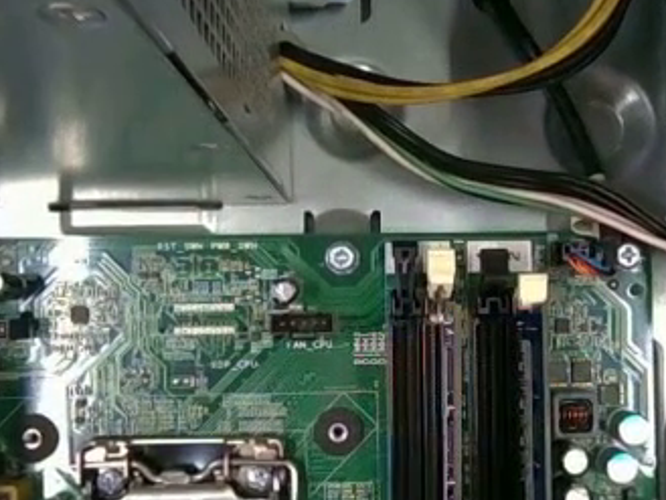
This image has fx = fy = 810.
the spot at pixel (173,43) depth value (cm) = 9.1
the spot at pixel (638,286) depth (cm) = 19.9
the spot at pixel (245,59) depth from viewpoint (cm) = 14.3
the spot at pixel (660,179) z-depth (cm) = 20.9
